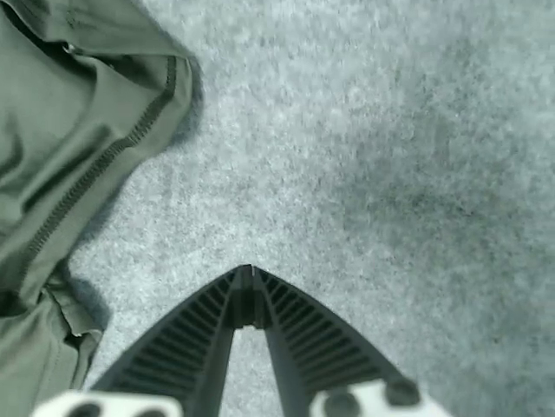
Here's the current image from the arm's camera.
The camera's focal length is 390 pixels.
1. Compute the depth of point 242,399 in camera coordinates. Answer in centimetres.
About 20.8 centimetres.
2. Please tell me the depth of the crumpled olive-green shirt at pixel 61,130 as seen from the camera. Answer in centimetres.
About 19.8 centimetres.
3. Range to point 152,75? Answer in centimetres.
About 21.3 centimetres.
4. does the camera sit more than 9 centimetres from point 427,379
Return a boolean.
True
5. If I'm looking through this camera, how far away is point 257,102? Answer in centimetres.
About 21.2 centimetres.
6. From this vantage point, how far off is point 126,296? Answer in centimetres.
About 22.1 centimetres.
